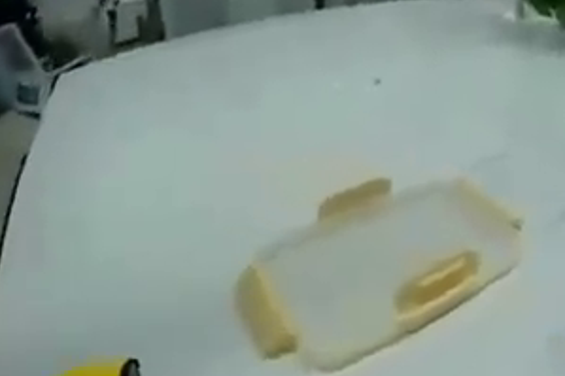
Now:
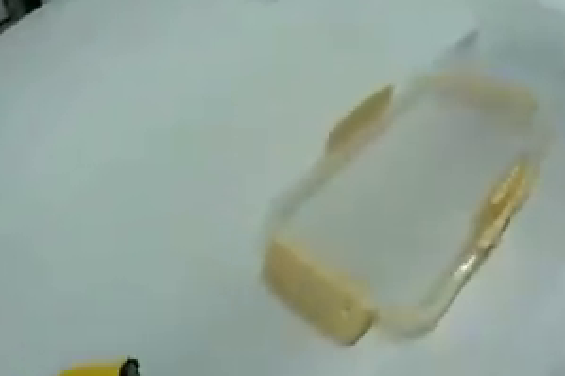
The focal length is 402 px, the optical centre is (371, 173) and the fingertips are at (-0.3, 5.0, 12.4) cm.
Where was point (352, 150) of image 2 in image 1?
[343, 222]
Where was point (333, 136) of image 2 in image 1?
[325, 206]
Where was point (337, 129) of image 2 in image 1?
[329, 199]
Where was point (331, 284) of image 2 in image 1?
[276, 314]
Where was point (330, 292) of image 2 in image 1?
[272, 320]
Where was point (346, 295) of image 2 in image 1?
[282, 325]
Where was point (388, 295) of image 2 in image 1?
[313, 335]
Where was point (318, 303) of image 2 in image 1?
[261, 324]
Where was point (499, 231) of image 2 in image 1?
[434, 314]
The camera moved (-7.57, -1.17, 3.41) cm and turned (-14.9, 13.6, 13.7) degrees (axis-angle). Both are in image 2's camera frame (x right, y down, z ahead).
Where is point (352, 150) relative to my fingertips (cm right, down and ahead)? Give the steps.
In image 1: (343, 222)
Lens distortion: small
Without the rotation = (343, 222) rotated by (14.9, -13.6, -13.7) degrees = (244, 135)
Shift in x = 244 - 352 = -108 px
Pixels from centre = 244 - 371 = -127 px
Depth = (focal length * move right - pixels from centre * move ahead) / shift = (402 * (-7.57) - (-127) * 3.41) / (-108) = (-3043.14 - (-433.07)) / (-108) = -2610.07 / (-108) = 24.2 cm
Right of the camera = (x - centre x) * depth / focal length = (352 - 371) * 24.2 / 402 = -1.1 cm
Down from the camera = (y - centre y) * depth / focal length = (150 - 173) * 24.2 / 402 = -1.4 cm
Offset = (right, down, depth) - fingertips = (-1.1, -1.4, 24.2) - (-0.3, 5.0, 12.4) = (-0.8, -6.4, 11.8) cm
Would the fingertips close on that exact spot? no
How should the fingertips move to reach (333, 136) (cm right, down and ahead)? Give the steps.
In image 1: (325, 206)
Lens distortion: small
Without the rotation = (325, 206) rotated by (14.9, -13.6, -13.7) degrees = (220, 123)
Shift in x = 220 - 333 = -113 px
Pixels from centre = 220 - 371 = -151 px
Depth = (focal length * move right - pixels from centre * move ahead) / shift = (402 * (-7.57) - (-151) * 3.41) / (-113) = (-3043.14 - (-514.91)) / (-113) = -2528.23 / (-113) = 22.4 cm
Right of the camera = (x - centre x) * depth / focal length = (333 - 371) * 22.4 / 402 = -2.1 cm
Down from the camera = (y - centre y) * depth / focal length = (136 - 173) * 22.4 / 402 = -2.1 cm
Offset = (right, down, depth) - fingertips = (-2.1, -2.1, 22.4) - (-0.3, 5.0, 12.4) = (-1.8, -7.1, 10.0) cm
Would the fingertips close on that exact spot? no
